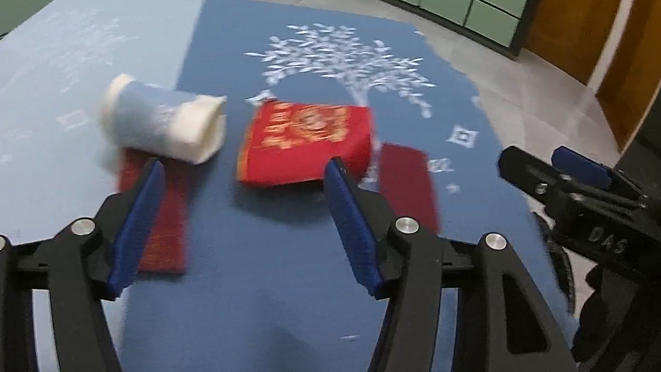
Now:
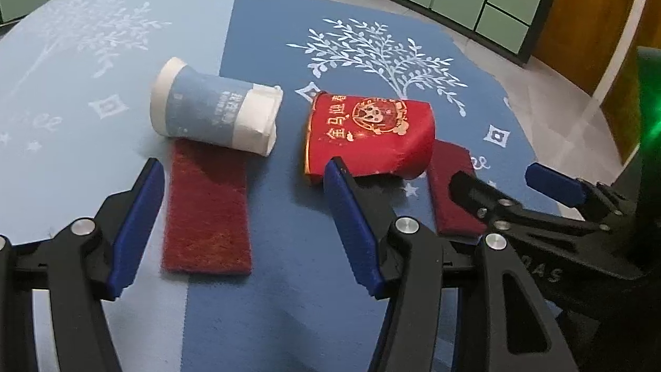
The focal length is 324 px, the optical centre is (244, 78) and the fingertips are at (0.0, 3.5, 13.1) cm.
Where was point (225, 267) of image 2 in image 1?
[160, 266]
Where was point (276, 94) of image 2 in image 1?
[213, 105]
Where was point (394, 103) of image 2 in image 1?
[336, 109]
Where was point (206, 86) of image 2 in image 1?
[147, 100]
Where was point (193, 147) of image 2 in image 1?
[140, 156]
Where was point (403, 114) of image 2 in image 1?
[345, 120]
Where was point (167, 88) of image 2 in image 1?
[114, 103]
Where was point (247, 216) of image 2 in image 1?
[184, 219]
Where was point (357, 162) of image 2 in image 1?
[293, 168]
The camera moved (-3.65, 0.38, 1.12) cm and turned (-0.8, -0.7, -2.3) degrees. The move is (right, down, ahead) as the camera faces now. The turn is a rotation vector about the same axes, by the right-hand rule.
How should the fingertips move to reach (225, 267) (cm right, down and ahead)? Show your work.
In image 1: (160, 266)
Lens distortion: too large to triangulate
Depth by eye ≈ 13.3 cm
Right of the camera ≈ -0.9 cm
Down from the camera ≈ 8.8 cm
Offset = (right, down, depth) − fingertips = (-0.9, 8.8, 13.3) − (0.0, 3.5, 13.1) = (-0.9, 5.3, 0.2) cm
Between the fingers? no
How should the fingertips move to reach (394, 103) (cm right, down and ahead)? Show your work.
In image 1: (336, 109)
Lens distortion: too large to triangulate
Depth by eye ≈ 19.8 cm
Right of the camera ≈ 10.0 cm
Down from the camera ≈ 1.6 cm
Offset = (right, down, depth) − fingertips = (10.0, 1.6, 19.8) − (0.0, 3.5, 13.1) = (10.0, -1.9, 6.7) cm
Between the fingers? no
